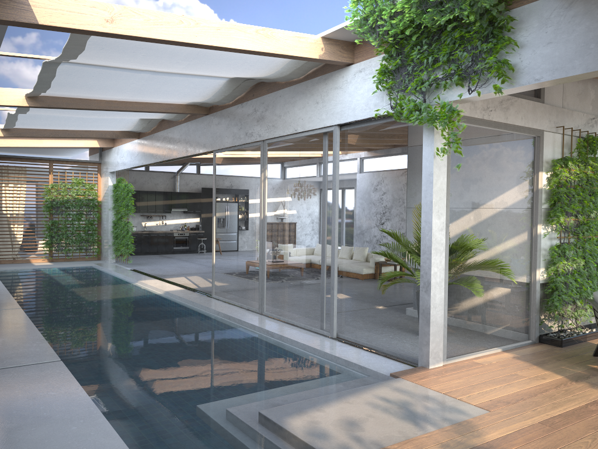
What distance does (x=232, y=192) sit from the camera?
8988 mm

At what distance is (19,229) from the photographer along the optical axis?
15.7 meters

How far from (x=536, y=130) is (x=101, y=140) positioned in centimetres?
1236

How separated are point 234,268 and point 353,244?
122 inches

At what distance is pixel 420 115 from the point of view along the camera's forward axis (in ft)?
17.4

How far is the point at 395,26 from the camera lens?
513cm

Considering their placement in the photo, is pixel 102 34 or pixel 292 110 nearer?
pixel 102 34

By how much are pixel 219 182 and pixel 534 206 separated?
5.33 m

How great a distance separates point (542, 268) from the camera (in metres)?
6.54

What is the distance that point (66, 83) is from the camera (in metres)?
7.30

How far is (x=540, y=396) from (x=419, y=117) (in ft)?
9.14

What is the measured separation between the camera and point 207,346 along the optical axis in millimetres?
6406

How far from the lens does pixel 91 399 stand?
437cm

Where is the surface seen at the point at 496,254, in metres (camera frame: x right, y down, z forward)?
(2.29, 0.34, 6.02)

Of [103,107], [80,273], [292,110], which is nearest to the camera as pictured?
[292,110]

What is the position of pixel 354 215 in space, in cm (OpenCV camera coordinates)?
(69, -11, 646)

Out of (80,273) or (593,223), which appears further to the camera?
(80,273)

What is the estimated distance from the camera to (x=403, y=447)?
3.53 metres

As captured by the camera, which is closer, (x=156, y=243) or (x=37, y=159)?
(x=37, y=159)

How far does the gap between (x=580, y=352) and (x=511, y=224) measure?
1.68 m

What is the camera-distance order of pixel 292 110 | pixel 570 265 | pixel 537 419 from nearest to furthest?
pixel 537 419 → pixel 570 265 → pixel 292 110

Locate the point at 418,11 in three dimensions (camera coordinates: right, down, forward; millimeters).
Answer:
(1126, -2002, 4885)

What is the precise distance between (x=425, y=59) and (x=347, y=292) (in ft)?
9.68
